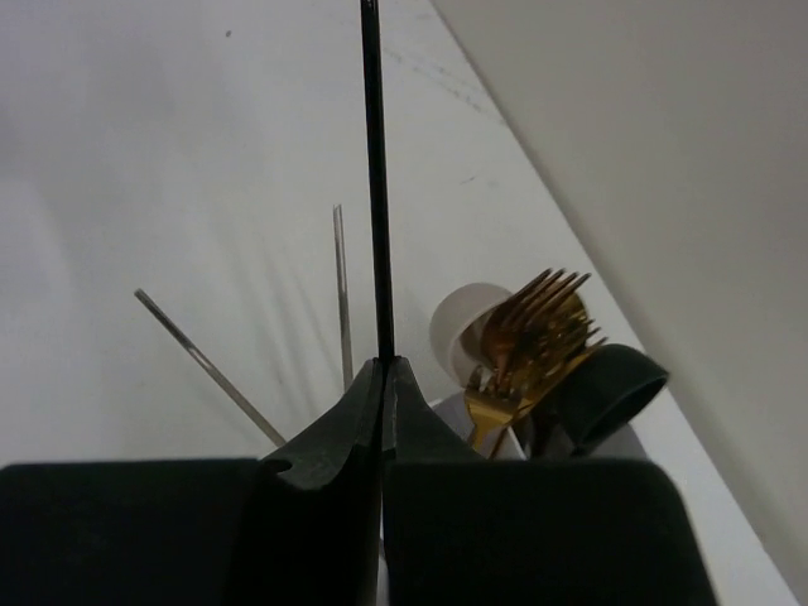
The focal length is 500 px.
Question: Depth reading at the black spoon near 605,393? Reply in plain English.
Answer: From the look of it, the black spoon near 605,393 is 195 millimeters from the camera.

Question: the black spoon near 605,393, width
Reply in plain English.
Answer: Width-wise, the black spoon near 605,393 comes in at 47 millimeters.

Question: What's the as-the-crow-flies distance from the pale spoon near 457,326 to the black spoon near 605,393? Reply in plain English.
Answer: The vector from the pale spoon near 457,326 to the black spoon near 605,393 has a length of 63 millimeters.

